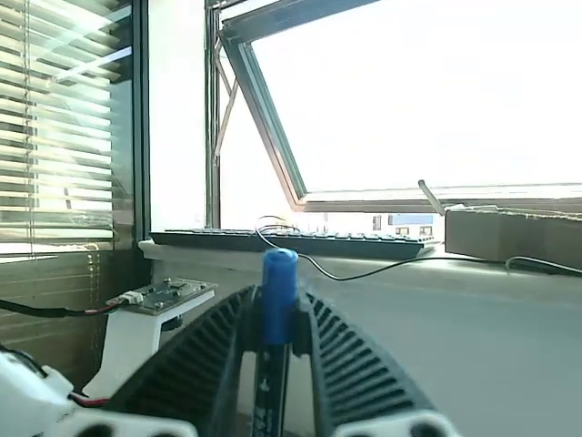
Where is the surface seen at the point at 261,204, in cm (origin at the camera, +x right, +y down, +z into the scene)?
(-10.8, -4.0, 109.1)

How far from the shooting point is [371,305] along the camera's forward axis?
518mm

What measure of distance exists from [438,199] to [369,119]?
0.227 metres

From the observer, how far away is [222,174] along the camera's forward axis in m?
1.014

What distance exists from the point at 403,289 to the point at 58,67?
2.423 feet

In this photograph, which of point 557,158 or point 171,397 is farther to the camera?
point 557,158

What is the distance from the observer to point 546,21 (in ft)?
2.192

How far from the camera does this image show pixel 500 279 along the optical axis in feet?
1.374

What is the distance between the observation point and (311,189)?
1033 mm

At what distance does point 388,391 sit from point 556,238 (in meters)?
0.403

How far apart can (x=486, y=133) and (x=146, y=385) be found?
2.599 ft

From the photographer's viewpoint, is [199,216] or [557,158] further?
[199,216]

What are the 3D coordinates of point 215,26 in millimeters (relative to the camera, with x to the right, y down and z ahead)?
(-213, -472, 1011)

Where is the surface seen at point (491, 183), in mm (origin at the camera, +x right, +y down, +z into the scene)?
(354, -67, 768)

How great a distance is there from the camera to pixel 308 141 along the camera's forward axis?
100.6 cm

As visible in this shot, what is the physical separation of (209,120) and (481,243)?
2.419ft

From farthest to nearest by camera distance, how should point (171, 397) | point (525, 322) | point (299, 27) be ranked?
1. point (299, 27)
2. point (525, 322)
3. point (171, 397)

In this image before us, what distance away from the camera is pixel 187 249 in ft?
2.353

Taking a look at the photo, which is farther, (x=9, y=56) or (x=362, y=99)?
(x=362, y=99)

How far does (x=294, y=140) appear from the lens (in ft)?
3.383

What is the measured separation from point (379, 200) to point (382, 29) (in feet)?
1.173

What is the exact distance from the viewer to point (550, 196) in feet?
2.267

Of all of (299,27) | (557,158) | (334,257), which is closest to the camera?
(334,257)
